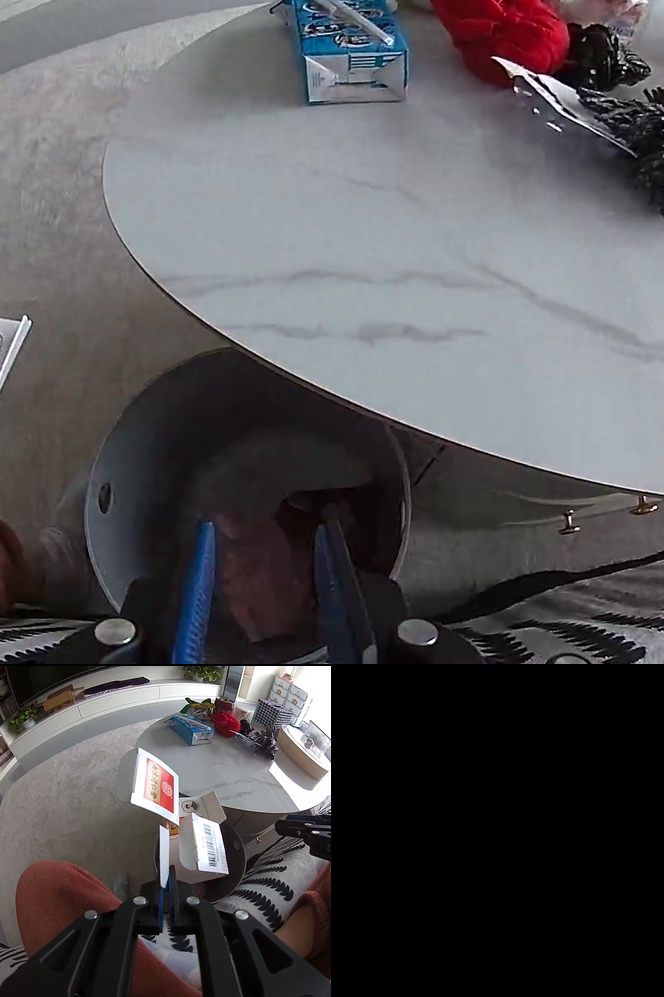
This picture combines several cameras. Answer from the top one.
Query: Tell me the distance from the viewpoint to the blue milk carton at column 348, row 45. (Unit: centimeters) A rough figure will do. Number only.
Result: 27
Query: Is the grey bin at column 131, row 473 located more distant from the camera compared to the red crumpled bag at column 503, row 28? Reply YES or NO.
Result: YES
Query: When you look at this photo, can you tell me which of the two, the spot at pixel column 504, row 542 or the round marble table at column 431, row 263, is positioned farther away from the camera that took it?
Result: spot at pixel column 504, row 542
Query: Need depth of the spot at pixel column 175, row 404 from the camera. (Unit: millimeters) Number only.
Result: 388
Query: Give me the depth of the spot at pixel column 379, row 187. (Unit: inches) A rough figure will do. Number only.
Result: 11
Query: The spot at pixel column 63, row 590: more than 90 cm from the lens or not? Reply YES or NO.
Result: NO
